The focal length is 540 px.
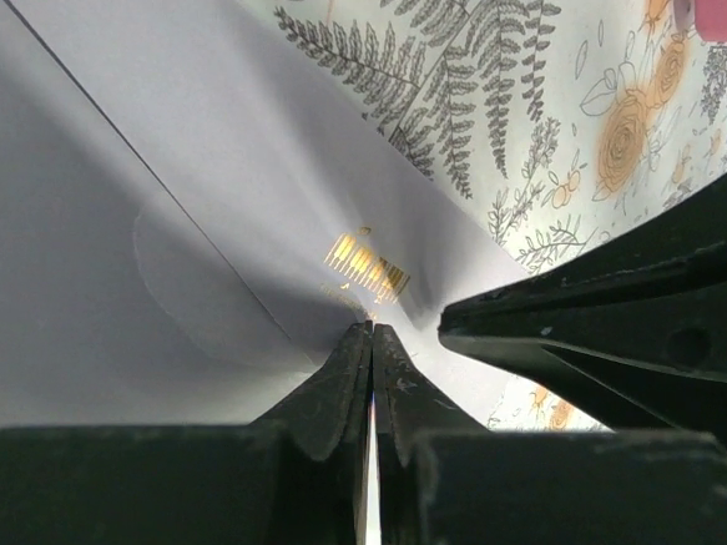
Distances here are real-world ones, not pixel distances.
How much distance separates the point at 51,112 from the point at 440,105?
9.4 centimetres

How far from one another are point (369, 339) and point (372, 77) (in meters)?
0.062

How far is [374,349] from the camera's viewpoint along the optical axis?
0.121 m

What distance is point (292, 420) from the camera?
0.267ft

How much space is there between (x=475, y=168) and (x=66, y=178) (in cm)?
11.3

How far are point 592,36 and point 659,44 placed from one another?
0.055 metres

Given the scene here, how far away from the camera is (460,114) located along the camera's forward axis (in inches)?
5.96

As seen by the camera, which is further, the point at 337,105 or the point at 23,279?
the point at 337,105

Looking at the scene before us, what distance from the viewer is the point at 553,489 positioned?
31 mm

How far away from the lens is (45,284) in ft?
0.309

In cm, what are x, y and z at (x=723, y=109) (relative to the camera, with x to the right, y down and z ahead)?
(20.1, -9.1, 28.9)

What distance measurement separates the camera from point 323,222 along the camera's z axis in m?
0.131

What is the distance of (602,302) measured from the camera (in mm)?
118

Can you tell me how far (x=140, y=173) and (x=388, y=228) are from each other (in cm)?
6.8

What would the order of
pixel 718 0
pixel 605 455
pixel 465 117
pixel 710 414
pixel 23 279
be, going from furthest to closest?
pixel 718 0
pixel 465 117
pixel 710 414
pixel 23 279
pixel 605 455

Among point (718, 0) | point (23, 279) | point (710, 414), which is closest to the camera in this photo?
point (23, 279)

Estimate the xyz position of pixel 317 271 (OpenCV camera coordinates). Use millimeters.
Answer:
(-11, 0, 134)

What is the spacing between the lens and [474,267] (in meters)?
0.181

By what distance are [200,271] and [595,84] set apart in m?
0.159

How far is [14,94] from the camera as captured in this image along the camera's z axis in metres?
0.083

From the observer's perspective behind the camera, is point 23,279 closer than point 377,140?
Yes

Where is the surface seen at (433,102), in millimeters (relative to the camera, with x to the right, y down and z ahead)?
(19, -46, 143)

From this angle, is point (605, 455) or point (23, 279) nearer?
point (605, 455)
